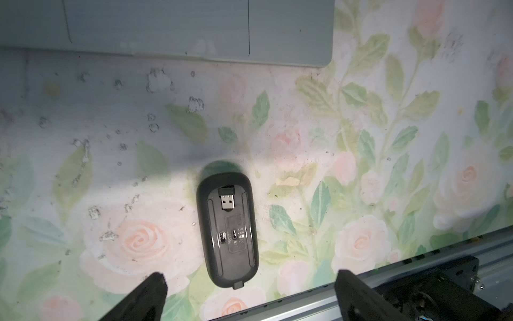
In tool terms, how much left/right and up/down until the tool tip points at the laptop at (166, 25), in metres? left by 0.067, then up by 0.121
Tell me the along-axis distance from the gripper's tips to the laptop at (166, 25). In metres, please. 0.115
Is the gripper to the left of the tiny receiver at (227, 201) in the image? no
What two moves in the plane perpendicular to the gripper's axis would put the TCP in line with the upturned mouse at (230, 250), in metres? left by 0.020, then down by 0.057
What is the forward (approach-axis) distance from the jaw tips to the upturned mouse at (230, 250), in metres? 0.064
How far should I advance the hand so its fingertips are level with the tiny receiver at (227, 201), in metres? 0.079
